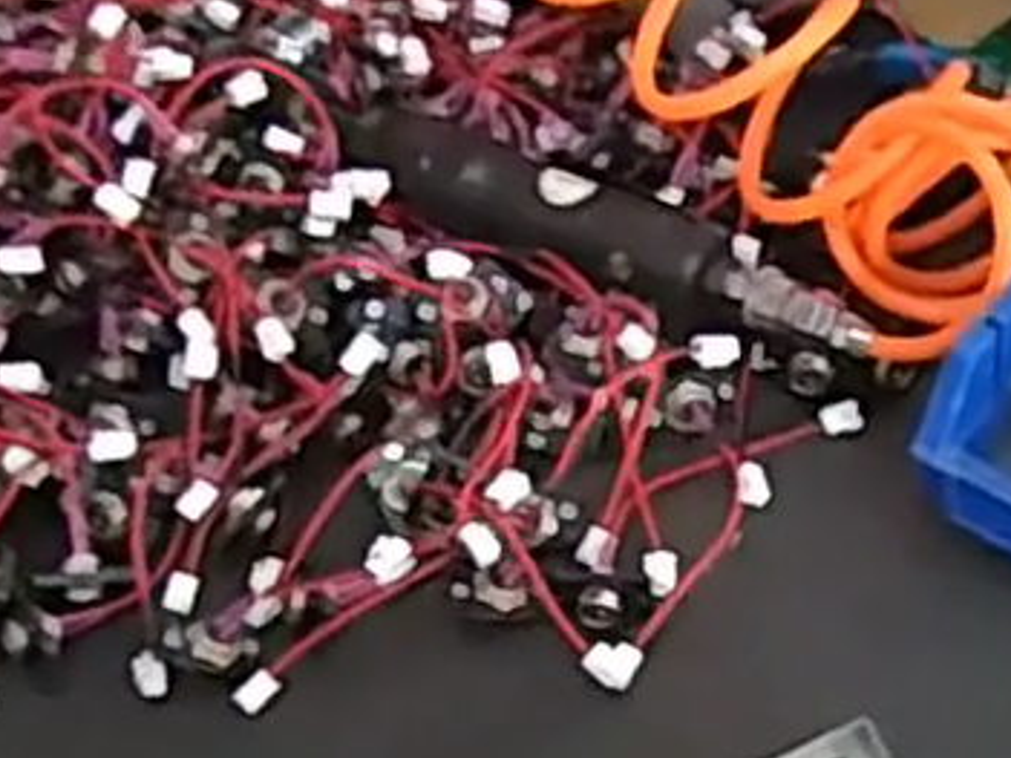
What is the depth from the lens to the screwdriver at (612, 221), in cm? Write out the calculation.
Edge pixels: (351, 141), (870, 338)
Actual span across the view ≈ 21.4 cm
Apparent span = √((870 - 351)² + (338 - 141)²) = 555 px
Focal length ≈ 1840 px
Distance = focal length × actual span / apparent span = 1840 × 21.4 / 555 = 70.9 cm
